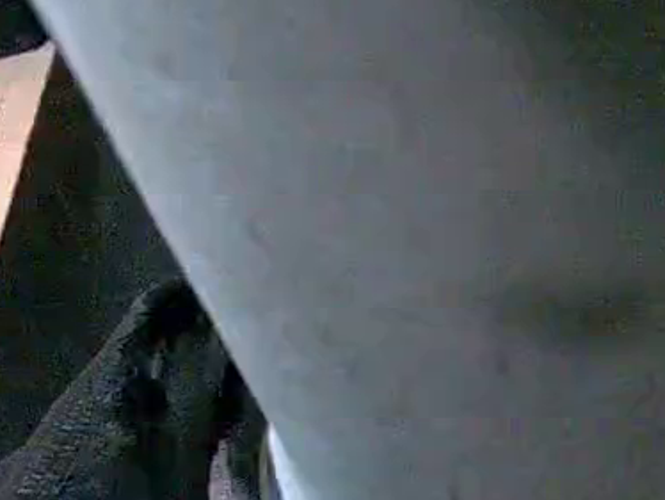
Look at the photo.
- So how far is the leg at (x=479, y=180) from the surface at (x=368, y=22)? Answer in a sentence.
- The real-world distance between the leg at (x=479, y=180) and the surface at (x=368, y=22) is approximately 0.4 in.
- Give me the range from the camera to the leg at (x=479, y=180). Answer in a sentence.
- The image puts the leg at (x=479, y=180) at a depth of 1.7 in.
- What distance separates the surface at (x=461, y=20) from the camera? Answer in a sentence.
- In camera coordinates, the surface at (x=461, y=20) has a depth of 1.5 in.
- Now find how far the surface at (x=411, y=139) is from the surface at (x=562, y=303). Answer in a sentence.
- Measured point to point, the surface at (x=562, y=303) and the surface at (x=411, y=139) are 0.6 in apart.
